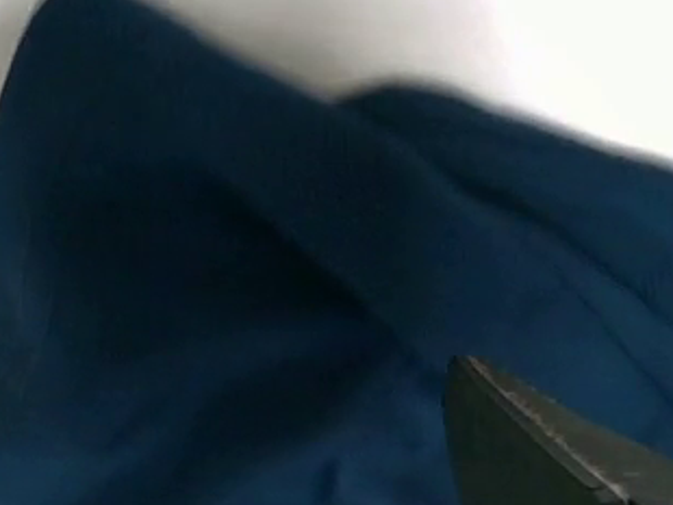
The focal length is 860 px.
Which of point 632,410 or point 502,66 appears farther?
point 632,410

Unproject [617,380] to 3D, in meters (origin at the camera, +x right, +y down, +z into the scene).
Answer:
(0.066, 0.030, 0.208)

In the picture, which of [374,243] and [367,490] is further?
[367,490]

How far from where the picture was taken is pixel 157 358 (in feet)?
0.600

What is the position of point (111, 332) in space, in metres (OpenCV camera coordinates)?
(-0.048, 0.017, 0.177)

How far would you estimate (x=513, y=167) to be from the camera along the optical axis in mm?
171

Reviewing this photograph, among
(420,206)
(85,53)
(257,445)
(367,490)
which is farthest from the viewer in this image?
(367,490)

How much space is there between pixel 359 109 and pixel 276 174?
1.9cm

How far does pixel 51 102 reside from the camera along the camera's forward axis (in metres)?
0.146

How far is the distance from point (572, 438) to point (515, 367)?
93mm

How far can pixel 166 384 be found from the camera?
187 millimetres

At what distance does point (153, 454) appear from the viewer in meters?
0.197

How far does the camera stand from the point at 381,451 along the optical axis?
8.36 inches

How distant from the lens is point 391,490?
0.726ft

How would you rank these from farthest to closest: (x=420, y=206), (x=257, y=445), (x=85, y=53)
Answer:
(x=257, y=445) → (x=420, y=206) → (x=85, y=53)

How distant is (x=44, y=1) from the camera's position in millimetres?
136

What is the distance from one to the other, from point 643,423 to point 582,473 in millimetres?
135

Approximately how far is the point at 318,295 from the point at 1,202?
68 millimetres

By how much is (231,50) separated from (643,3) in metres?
0.072

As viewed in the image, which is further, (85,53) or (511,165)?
(511,165)

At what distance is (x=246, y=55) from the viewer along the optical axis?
0.149 meters

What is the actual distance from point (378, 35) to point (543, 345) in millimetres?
83

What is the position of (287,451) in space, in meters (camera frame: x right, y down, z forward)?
(-0.012, 0.047, 0.199)
